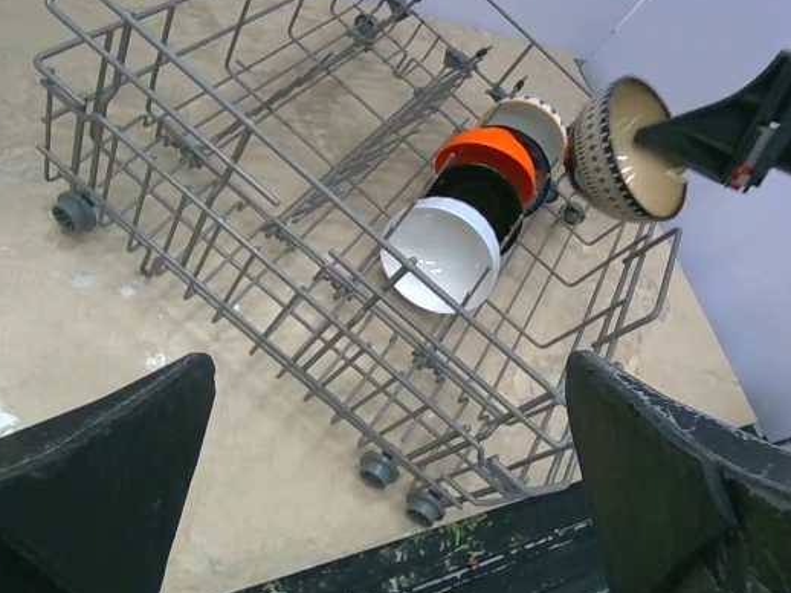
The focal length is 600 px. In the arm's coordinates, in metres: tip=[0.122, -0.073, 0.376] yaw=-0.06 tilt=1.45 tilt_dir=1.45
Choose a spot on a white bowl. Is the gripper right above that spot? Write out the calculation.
White bowl: at (446, 234)
Going straight down, the gripper lands at: (161, 560)
Gap right in the picture ≈ 0.175 m
Gap up in the picture ≈ 0.274 m
Picture right, in the arm's axes = (cos(yaw), sin(yaw)) = (cos(-0.06), sin(-0.06)) = (0.998, -0.060)
Picture up, in the arm's axes = (-sin(yaw), cos(yaw)) = (0.060, 0.998)
Move = gap right × picture right + gap up × picture up = 0.175 × (0.998, -0.060) + 0.274 × (0.060, 0.998) = (0.191, 0.263) m
New position = tip + move = (0.122, -0.073) + (0.191, 0.263) = (0.313, 0.190) m
Distance to move = √(0.191² + 0.263²) = 0.325 m
Lined up (within 0.02 m)? 0.325 ≥ 0.02, so no
